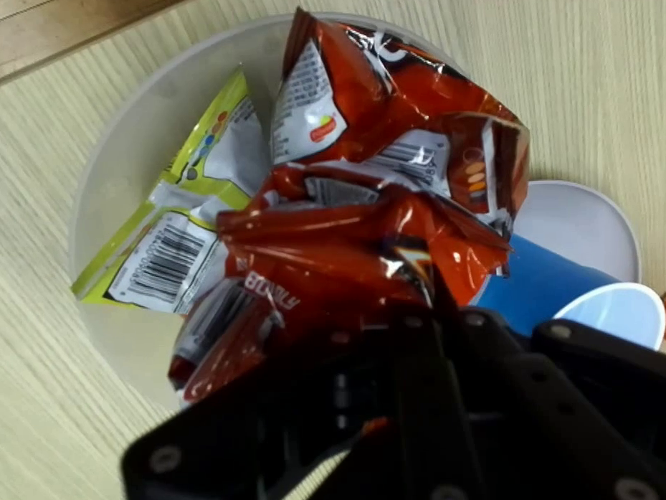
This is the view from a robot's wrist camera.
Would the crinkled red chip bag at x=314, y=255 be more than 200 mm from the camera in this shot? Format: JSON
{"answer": false}
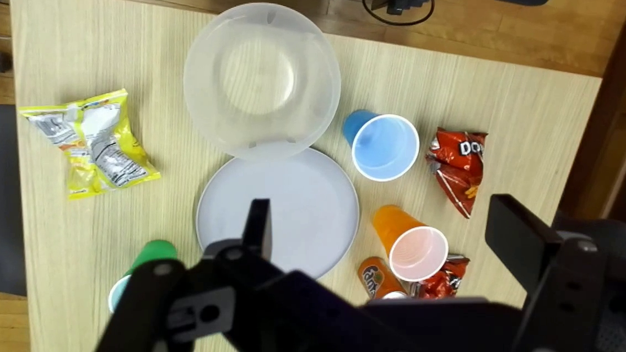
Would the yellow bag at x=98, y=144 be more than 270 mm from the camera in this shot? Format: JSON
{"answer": true}
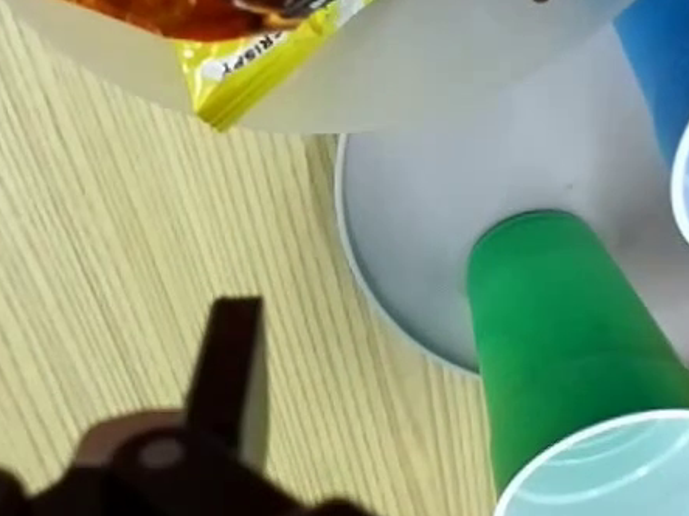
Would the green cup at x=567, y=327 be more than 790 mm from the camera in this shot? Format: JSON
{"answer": false}
